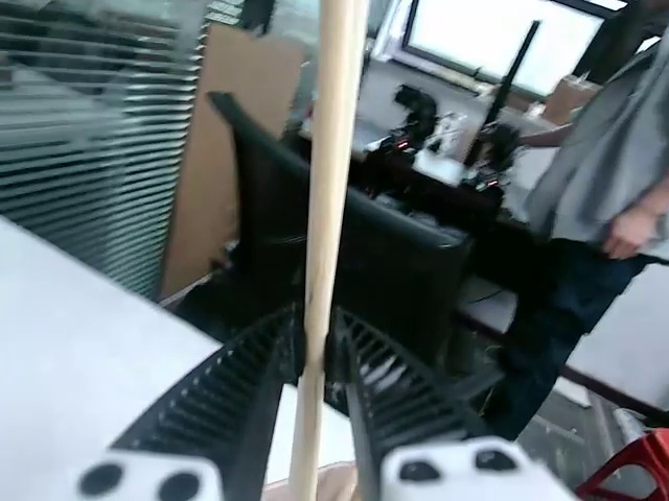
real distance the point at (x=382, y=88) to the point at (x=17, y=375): 177.0cm.
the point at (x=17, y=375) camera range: 39.8cm.
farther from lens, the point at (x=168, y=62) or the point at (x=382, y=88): The point at (x=382, y=88).
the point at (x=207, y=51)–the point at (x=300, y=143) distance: 58.8cm.
